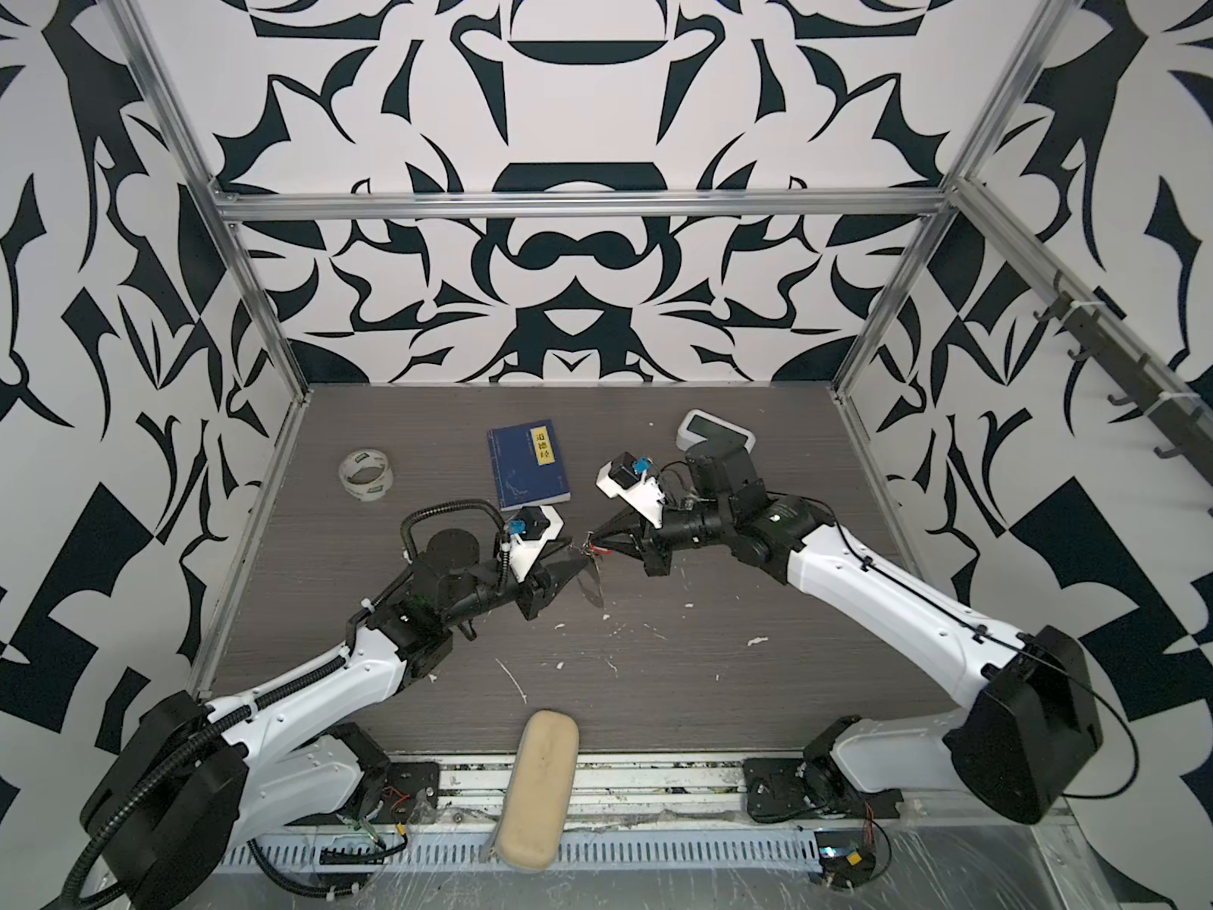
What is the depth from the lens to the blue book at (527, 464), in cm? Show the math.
Opposite edges: (494, 469), (560, 458)
True span ≈ 12.6 cm
Span in the image = √((560 - 494)² + (469 - 458)²) = 67 px
Focal length ≈ 570 px
Depth = focal length × true span / span in the image = 570 × 12.6 / 67 = 107.2 cm
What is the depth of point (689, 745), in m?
0.799
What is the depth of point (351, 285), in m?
1.078
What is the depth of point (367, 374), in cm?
124.9
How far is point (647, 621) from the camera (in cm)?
91.2
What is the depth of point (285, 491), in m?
1.079
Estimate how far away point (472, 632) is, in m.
0.729
